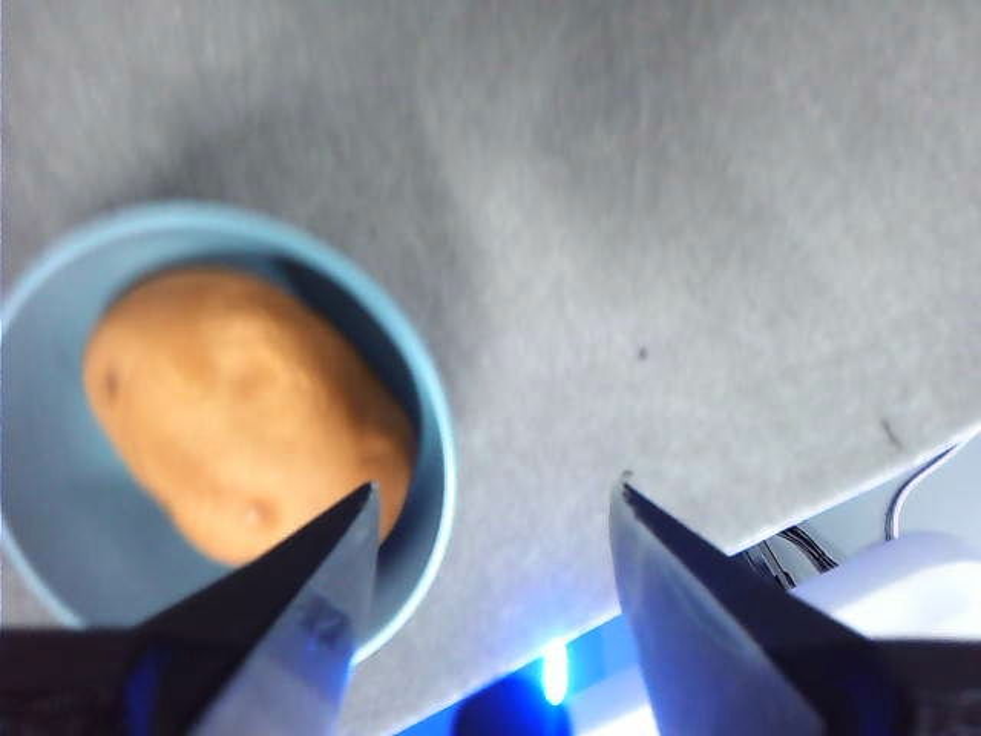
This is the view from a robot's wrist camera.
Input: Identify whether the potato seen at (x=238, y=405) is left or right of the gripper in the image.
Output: left
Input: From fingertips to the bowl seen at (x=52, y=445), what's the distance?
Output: 0.139 metres
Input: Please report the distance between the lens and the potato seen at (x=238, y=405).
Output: 0.170 metres
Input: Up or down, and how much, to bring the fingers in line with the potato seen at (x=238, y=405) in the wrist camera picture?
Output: up: 0.002 metres
